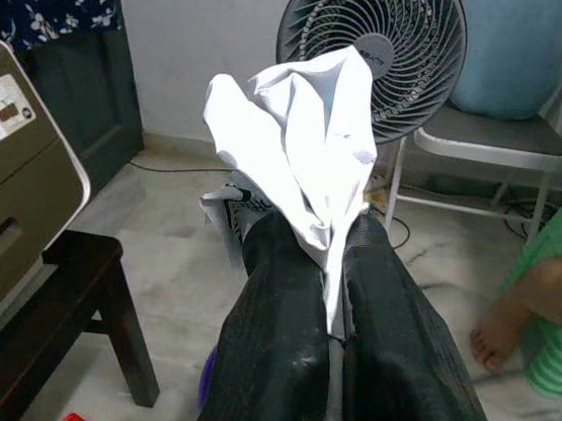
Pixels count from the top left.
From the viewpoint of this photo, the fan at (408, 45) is 55.3 centimeters away.
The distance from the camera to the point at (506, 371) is 92.2 centimeters.
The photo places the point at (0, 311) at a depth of 39.7 centimeters.
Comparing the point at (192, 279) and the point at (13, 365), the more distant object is the point at (192, 279).
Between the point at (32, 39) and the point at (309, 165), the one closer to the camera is the point at (309, 165).
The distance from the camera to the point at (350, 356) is 6.4 centimeters.
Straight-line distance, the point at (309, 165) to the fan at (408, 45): 54.5 centimeters.
